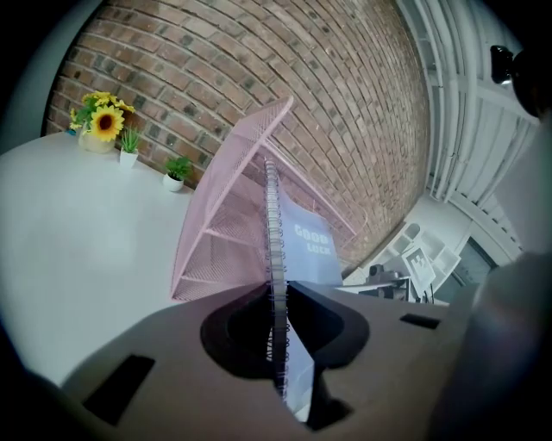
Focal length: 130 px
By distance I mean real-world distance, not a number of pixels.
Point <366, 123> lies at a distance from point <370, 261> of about 203 cm.
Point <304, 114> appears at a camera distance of 41 cm.
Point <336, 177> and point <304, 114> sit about 37 cm from each other.
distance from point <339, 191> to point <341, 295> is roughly 76 cm
